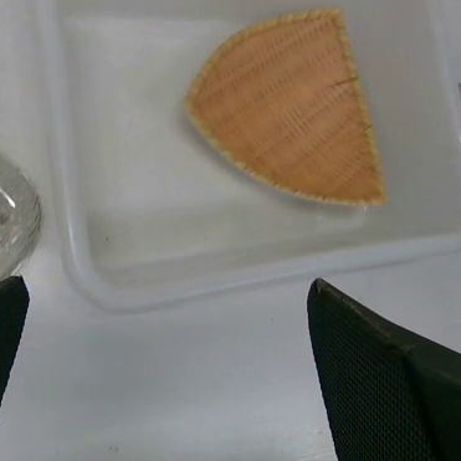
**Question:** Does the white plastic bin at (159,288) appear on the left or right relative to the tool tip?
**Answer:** Should be left.

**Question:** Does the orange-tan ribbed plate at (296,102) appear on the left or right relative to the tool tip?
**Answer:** Should be right.

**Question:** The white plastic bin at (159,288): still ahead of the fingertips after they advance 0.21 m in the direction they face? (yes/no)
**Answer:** no

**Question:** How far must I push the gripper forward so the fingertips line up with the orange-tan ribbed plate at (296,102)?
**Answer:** That'd be 36 cm.

